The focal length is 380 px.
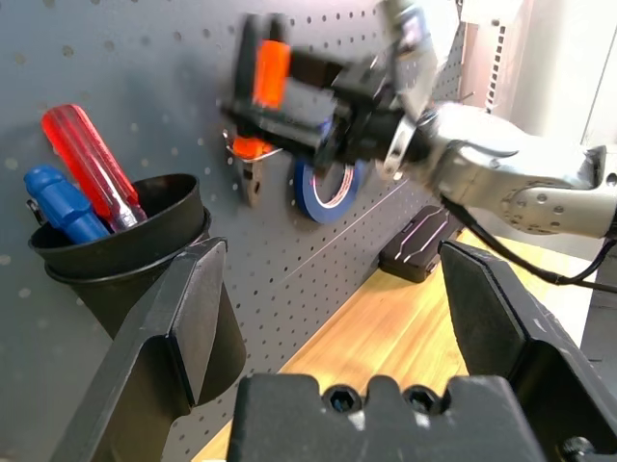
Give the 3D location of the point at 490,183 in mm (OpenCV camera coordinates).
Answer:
(117, -31, 242)

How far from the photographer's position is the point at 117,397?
6.6cm

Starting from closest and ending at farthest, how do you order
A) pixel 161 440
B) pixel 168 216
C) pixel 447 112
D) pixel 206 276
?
1. pixel 161 440
2. pixel 206 276
3. pixel 168 216
4. pixel 447 112

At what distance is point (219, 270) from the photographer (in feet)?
0.394

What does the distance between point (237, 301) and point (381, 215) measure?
0.300 meters

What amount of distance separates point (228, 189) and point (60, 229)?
15.4cm

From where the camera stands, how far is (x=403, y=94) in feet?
0.770

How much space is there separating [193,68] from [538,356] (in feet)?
0.920

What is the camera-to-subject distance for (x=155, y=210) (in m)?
0.236

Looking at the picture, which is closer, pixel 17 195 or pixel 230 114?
pixel 17 195

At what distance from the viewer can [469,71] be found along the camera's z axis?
2.500 feet

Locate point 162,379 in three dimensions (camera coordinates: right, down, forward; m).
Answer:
(-0.032, 0.033, 0.084)

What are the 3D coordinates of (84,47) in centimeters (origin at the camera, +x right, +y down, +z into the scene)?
(-12.8, -10.7, 22.0)

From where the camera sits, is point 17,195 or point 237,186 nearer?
point 17,195

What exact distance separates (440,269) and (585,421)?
1.921ft

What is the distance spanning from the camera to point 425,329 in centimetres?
51.7

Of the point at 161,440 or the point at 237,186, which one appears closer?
the point at 161,440

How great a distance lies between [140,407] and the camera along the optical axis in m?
0.073

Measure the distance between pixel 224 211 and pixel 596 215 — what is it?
271mm

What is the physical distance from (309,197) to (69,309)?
24.5 centimetres

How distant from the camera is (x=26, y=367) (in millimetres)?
242

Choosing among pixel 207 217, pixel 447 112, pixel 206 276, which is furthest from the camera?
pixel 447 112

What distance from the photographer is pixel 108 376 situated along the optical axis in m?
0.070
